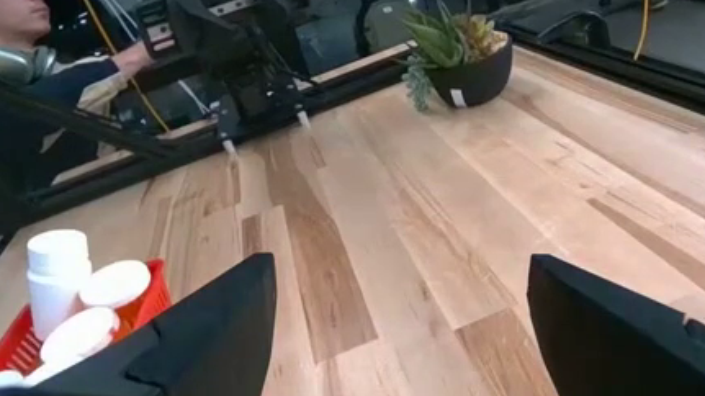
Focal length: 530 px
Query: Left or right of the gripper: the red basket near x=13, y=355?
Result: left
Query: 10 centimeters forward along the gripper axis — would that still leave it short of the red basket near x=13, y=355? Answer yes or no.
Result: Yes
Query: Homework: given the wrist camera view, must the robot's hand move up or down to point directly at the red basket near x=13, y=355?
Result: down
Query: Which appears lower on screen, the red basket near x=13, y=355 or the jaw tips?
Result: The red basket near x=13, y=355
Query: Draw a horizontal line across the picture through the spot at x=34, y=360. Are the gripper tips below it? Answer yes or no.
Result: No
